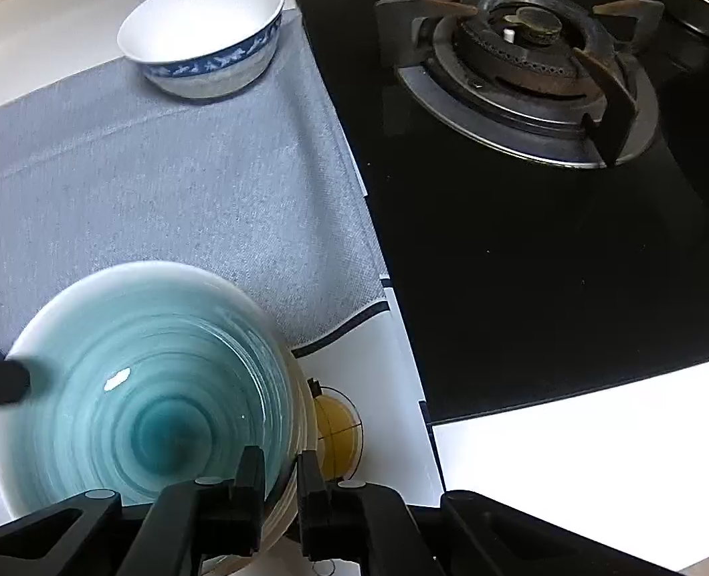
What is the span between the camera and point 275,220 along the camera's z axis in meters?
0.28

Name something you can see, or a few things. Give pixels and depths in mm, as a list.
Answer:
- white counter (586, 484): 213 mm
- gas hob (520, 62): 287 mm

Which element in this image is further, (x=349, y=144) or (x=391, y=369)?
(x=349, y=144)

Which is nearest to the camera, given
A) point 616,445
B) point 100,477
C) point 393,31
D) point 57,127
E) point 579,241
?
point 100,477

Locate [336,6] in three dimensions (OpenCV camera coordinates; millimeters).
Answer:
(-6, -239, 378)

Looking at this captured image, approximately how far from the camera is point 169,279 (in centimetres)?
15.9

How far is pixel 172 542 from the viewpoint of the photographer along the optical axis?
0.07 meters

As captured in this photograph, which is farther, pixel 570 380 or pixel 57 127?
pixel 57 127

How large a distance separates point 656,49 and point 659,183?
174 millimetres

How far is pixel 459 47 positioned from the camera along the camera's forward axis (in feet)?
1.05

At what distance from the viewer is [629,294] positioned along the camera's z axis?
255mm

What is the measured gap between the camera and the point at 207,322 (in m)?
0.16

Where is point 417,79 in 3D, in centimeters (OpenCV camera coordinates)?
(4.7, -14.4, 32.7)

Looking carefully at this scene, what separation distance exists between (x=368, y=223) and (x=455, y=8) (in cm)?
16.8

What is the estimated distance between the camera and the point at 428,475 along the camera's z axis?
0.687 feet

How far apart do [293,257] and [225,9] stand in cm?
21.5

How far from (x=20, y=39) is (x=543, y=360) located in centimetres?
60.1

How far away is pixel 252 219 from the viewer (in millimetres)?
280
